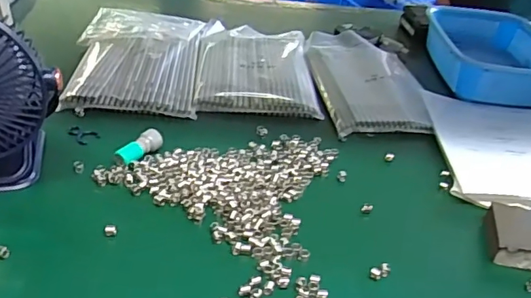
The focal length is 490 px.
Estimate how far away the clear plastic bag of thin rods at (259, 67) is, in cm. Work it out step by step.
Opposite edges: (194, 95), (317, 95)
Physical size ≈ 20.2 cm
Size in pixels = 317 - 194 = 123 px
Distance from the camera = focal length × physical size / size in pixels = 490 × 20.2 / 123 = 80.5 cm
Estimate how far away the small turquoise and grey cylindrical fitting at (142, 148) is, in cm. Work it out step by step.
Opposite edges: (120, 161), (160, 134)
Physical size ≈ 5.7 cm
Size in pixels = √((160 - 120)² + (161 - 134)²) = 48 px
Distance from the camera = focal length × physical size / size in pixels = 490 × 5.7 / 48 = 58.2 cm
